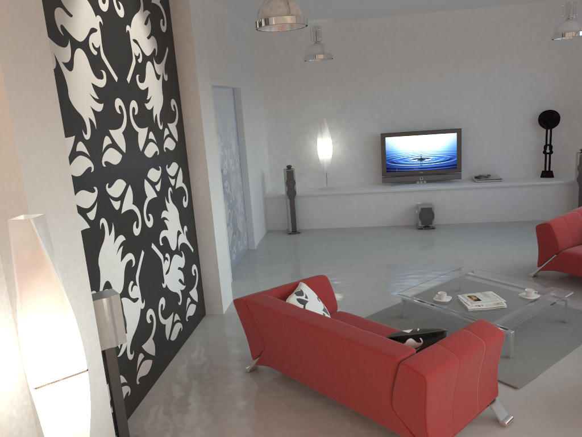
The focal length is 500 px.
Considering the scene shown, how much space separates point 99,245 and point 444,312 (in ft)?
9.91

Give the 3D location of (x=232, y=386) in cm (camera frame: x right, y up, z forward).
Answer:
(-47, -135, 406)

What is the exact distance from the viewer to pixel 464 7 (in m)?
8.19

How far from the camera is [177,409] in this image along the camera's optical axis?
12.4 ft

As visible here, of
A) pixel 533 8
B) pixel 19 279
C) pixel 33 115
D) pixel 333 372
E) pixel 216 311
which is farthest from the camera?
pixel 533 8

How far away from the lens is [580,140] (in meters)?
8.58

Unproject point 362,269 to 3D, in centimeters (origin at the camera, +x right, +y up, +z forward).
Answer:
(93, -67, 660)

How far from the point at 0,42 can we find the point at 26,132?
1.35 ft

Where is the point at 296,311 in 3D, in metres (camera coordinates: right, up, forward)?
(0.04, -0.66, 3.58)

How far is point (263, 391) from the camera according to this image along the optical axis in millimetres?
3950

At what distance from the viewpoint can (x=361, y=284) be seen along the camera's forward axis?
6088 mm

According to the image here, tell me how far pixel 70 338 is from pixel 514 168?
8331 millimetres

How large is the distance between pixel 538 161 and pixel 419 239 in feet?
9.23

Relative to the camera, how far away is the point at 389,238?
8.00m

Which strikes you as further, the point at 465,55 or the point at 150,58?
the point at 465,55

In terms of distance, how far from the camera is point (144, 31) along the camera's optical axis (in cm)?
425

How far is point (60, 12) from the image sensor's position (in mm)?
3078

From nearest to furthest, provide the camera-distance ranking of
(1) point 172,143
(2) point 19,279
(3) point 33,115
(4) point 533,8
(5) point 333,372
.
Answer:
(2) point 19,279 → (3) point 33,115 → (5) point 333,372 → (1) point 172,143 → (4) point 533,8

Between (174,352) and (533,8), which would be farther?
(533,8)

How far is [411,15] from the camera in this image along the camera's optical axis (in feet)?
27.9

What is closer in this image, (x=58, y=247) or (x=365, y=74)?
(x=58, y=247)

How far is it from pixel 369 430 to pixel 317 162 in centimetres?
640

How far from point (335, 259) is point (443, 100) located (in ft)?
12.0
